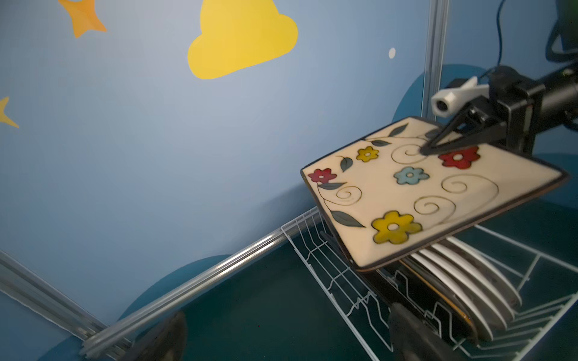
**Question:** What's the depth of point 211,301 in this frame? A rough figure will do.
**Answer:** 57cm

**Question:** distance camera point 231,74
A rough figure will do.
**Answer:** 43cm

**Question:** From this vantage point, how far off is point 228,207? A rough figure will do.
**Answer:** 55cm

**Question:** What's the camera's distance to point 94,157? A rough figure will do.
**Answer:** 39cm

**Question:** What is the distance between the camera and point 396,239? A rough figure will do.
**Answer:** 21cm

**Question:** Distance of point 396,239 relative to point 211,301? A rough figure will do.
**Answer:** 54cm

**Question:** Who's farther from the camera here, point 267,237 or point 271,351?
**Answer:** point 267,237

